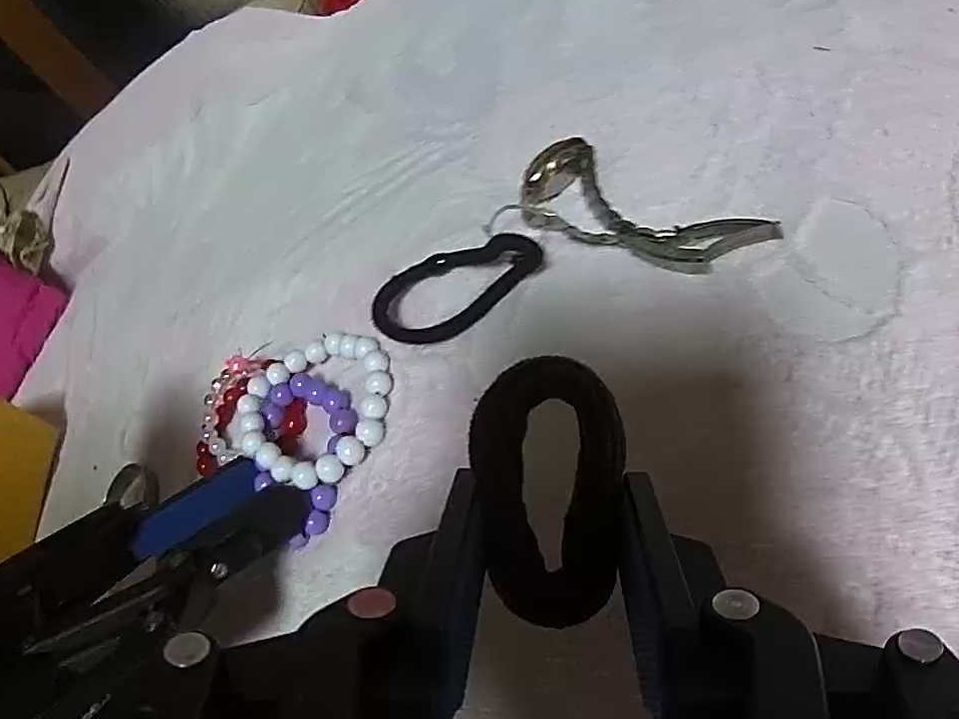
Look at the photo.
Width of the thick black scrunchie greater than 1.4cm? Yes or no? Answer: Yes
